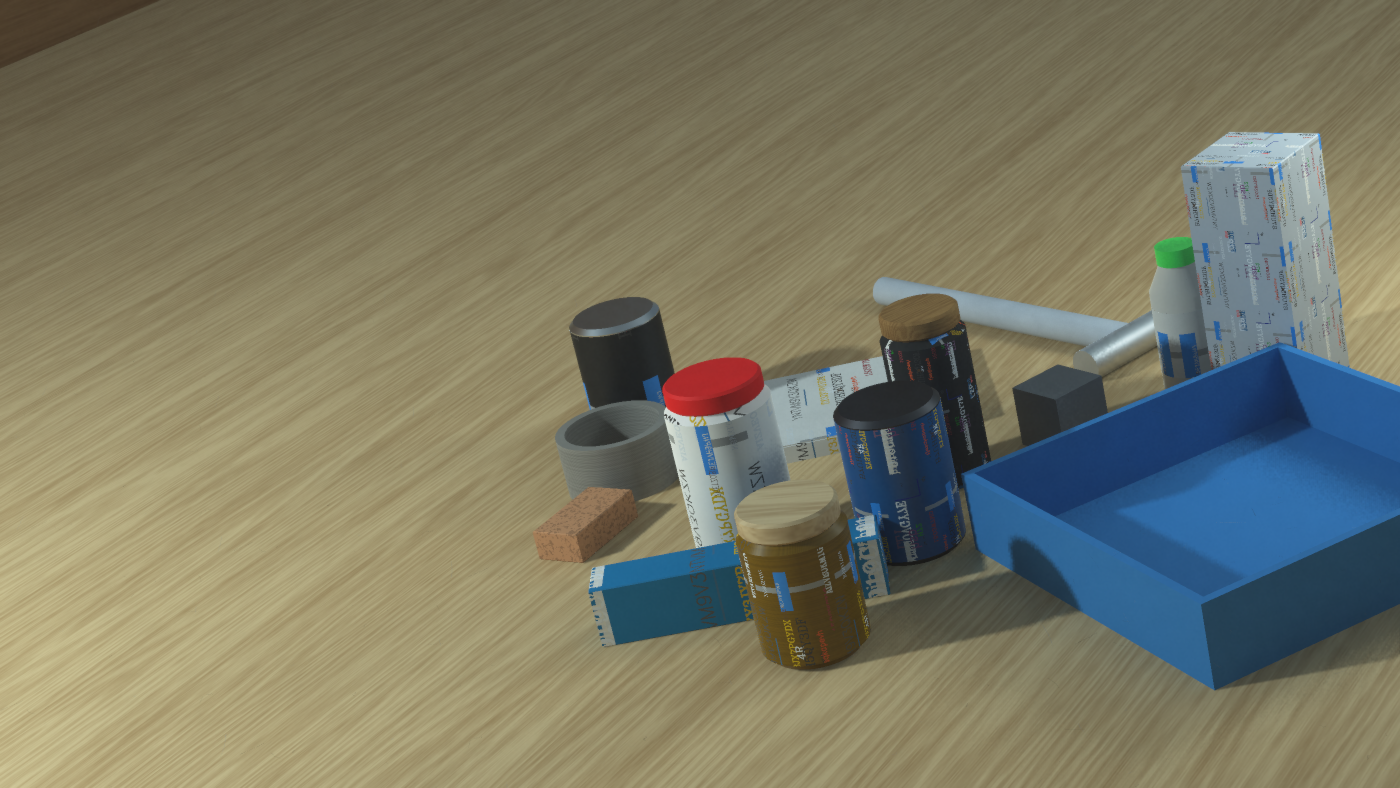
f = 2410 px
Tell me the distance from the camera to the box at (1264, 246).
1.69 meters
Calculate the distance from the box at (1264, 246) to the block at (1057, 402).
0.18 meters
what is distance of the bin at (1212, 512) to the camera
1.62 meters
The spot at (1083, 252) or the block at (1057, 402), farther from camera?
the spot at (1083, 252)
